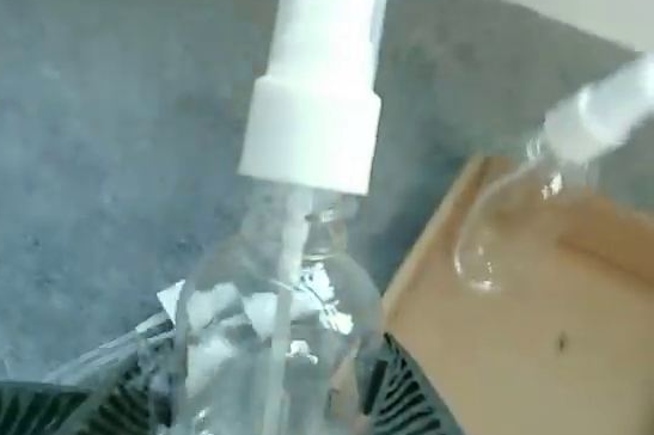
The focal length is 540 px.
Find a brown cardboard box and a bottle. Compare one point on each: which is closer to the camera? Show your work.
Brown cardboard box: pixel (541, 366), depth ≈ 26.8 cm
Bottle: pixel (230, 329), depth ≈ 11.0 cm
Compare the depths: 11.0 < 26.8
Answer: bottle
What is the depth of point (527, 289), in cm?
28.7
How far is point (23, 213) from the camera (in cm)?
32.6
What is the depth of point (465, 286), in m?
0.29
